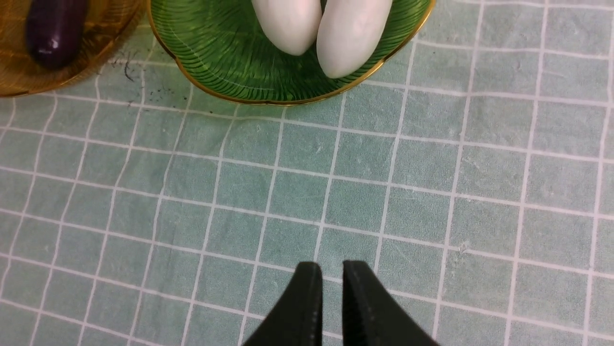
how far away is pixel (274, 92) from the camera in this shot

approx. 0.361 m

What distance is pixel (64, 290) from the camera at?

approx. 0.391 m

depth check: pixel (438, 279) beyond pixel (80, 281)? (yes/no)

no

